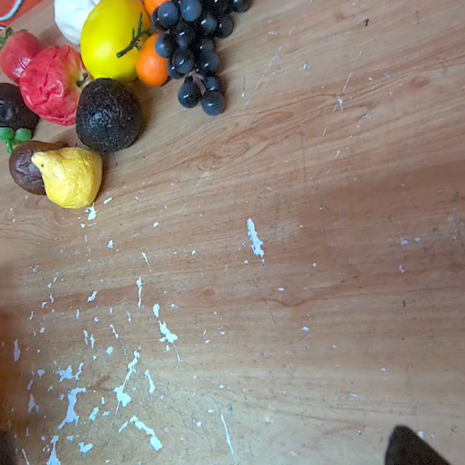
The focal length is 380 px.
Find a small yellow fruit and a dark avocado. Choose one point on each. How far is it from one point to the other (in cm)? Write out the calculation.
Small yellow fruit: pixel (68, 166), depth ≈ 33.7 cm
Dark avocado: pixel (110, 109), depth ≈ 31.9 cm
Difference in the image plane ≈ 5.8 cm
Depth difference = 33.7 - 31.9 = 1.8 cm
Straight-line distance = √(difference in the image plane² + depth difference²) = √(5.8² + 1.8²) = 6.1 cm
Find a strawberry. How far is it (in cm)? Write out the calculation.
Pixel: (19, 43)
Edges: (0, 66), (27, 31)
Span in pixels = √((27 - 0)² + (66 - 31)²) = 44 px
True span ≈ 5.2 cm
Distance from the camera = focal length · true span / span in pixels = 380 · 5.2 / 44 = 44.9 cm
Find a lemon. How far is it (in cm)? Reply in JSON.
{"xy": [118, 17], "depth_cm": 34.9}
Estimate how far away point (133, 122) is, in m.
0.33
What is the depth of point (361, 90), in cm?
25.5
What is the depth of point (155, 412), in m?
0.26
